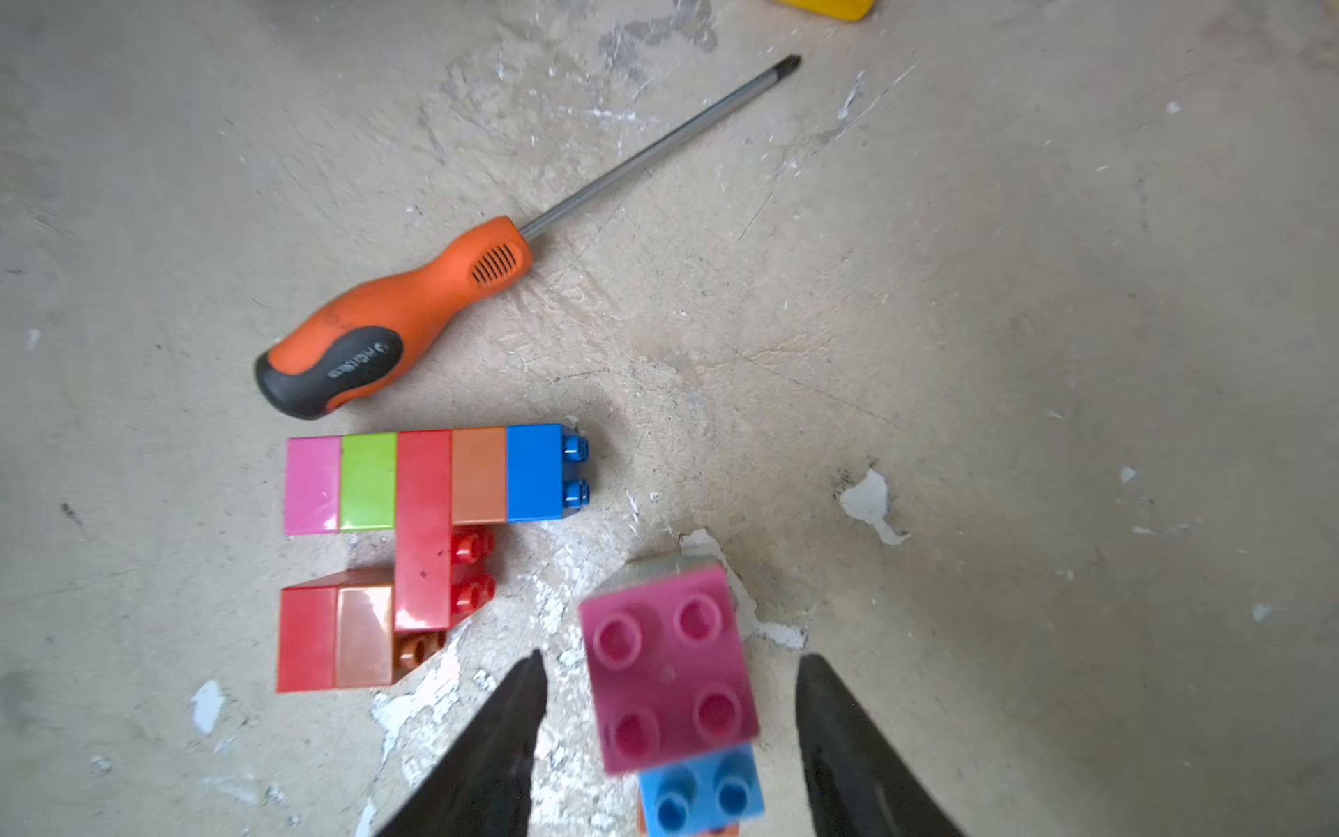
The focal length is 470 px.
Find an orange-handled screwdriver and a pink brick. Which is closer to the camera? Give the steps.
Orange-handled screwdriver: at (365, 338), depth: about 17.0 cm
Pink brick: at (671, 687), depth: about 9.0 cm
Depths: 9.0 < 17.0
Closer: pink brick
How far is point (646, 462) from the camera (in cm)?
19.6
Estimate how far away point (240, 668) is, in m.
0.18
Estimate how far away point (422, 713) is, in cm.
18.3
